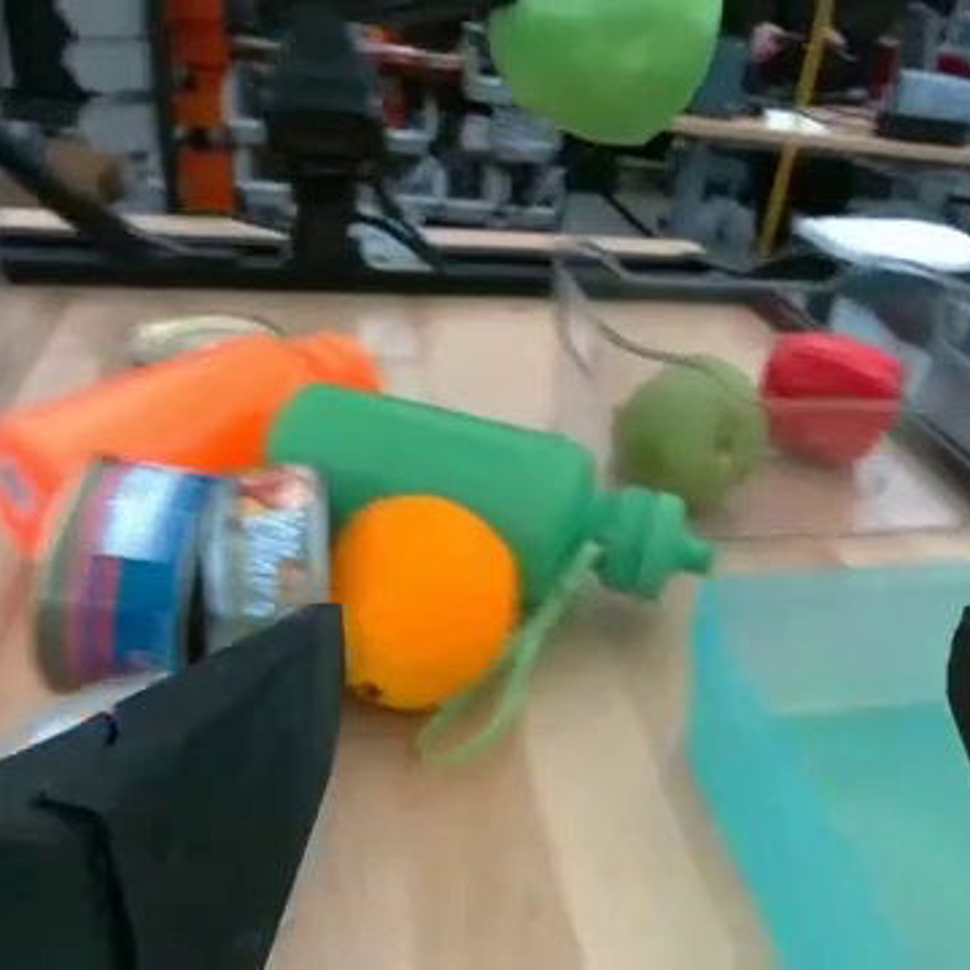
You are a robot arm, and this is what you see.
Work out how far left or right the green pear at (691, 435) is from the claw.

right: 2.0 inches

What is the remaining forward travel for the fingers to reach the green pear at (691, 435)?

approx. 11.9 inches

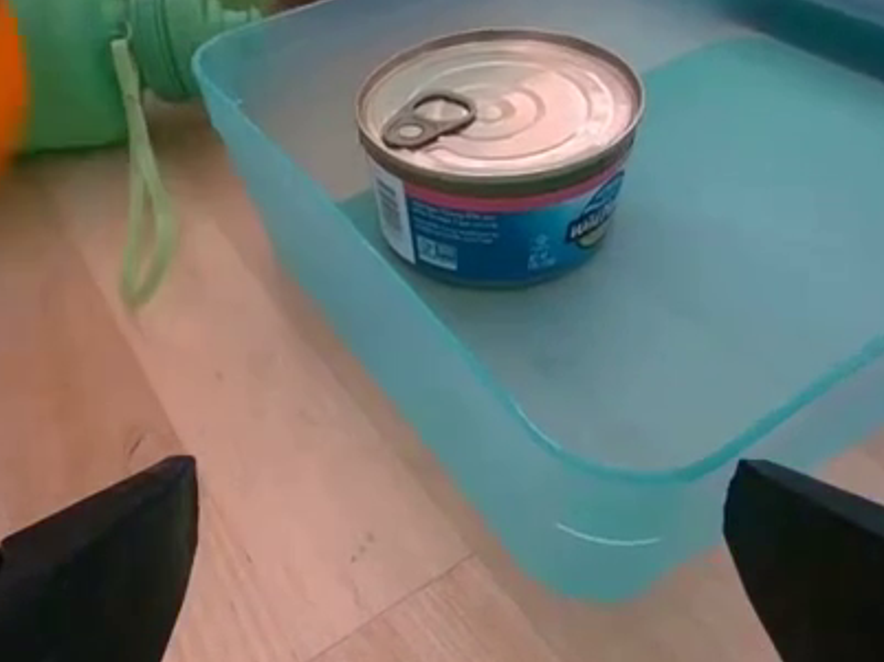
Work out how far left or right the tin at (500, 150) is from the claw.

right: 0.8 inches

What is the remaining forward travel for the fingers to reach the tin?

approx. 4.5 inches

